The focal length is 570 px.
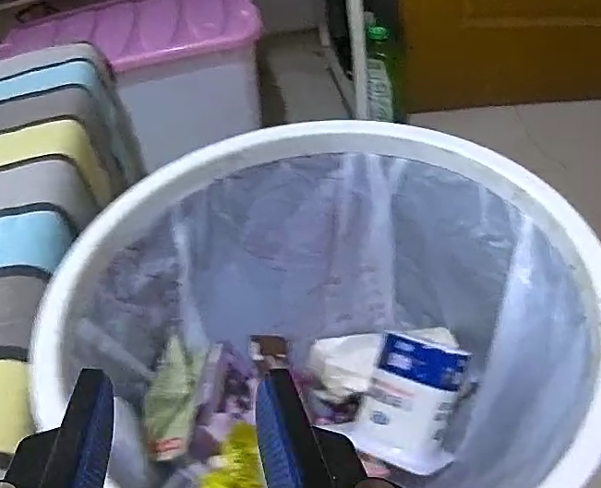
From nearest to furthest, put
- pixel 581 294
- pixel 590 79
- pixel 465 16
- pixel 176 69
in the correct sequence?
1. pixel 581 294
2. pixel 176 69
3. pixel 465 16
4. pixel 590 79

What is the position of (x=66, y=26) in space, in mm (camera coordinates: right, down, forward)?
(-471, -461, 1050)

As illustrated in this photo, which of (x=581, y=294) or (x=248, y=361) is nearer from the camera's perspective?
(x=581, y=294)

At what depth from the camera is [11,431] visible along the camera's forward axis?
0.189 metres

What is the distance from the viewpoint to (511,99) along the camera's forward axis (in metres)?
1.259

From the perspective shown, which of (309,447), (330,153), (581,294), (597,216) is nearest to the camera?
(309,447)

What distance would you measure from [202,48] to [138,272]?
70.9cm

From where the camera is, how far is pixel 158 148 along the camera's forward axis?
1019 mm

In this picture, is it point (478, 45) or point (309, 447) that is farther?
point (478, 45)

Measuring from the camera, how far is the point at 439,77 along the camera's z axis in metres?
1.205

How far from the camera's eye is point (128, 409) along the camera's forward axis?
24.8cm

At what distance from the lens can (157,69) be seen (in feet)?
2.963

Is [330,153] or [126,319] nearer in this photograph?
[126,319]

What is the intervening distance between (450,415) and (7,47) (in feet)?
3.669

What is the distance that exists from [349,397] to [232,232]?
0.381 feet

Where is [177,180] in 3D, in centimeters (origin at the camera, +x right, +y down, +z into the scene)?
(-6.3, -3.3, 28.8)

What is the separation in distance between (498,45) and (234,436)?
1165 millimetres

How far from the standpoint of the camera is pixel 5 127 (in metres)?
0.366

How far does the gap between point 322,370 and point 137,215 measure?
0.463ft

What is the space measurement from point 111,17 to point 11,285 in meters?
0.969

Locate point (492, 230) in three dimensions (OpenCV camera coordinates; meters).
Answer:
(0.100, -0.007, 0.284)

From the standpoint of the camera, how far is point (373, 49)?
1.077 meters

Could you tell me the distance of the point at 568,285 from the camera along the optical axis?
9.20 inches
